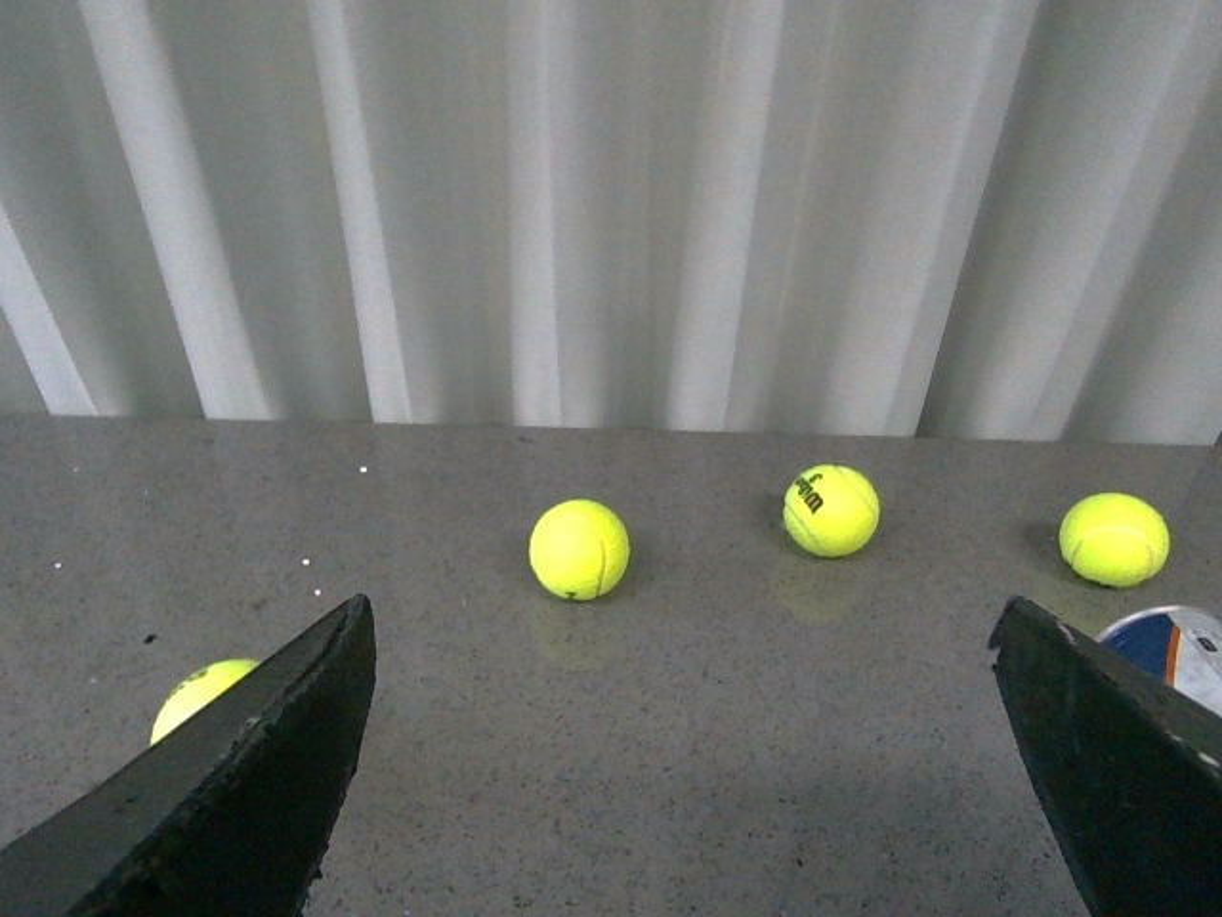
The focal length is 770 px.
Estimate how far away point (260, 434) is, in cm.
68.8
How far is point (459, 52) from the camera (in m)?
0.572
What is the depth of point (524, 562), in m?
0.552
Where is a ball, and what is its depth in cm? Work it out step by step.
Location: (1114, 535)
Edges: (1115, 493), (1115, 585)
Size in pixels = 585 − 493 = 92 px
Actual size ≈ 6.6 cm
Depth = focal length × actual size / size in pixels = 770 × 6.6 / 92 = 55.2 cm
